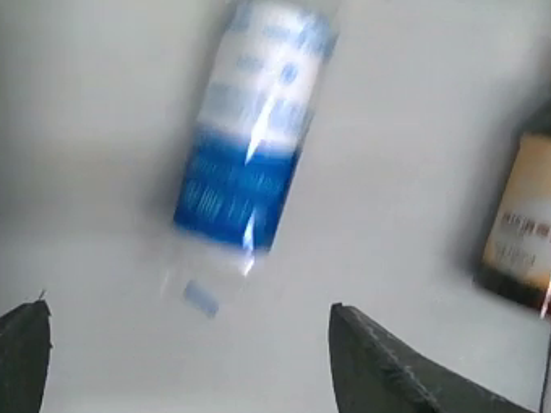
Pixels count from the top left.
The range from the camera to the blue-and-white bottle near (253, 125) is 19 cm.
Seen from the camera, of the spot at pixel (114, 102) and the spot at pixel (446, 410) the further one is the spot at pixel (114, 102).
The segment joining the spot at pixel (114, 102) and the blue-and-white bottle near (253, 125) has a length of 5 cm.
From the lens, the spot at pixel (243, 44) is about 19 cm away.
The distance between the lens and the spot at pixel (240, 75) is 19 cm.
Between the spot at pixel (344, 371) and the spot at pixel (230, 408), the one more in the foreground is the spot at pixel (344, 371).
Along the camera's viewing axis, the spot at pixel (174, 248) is 22 cm out.
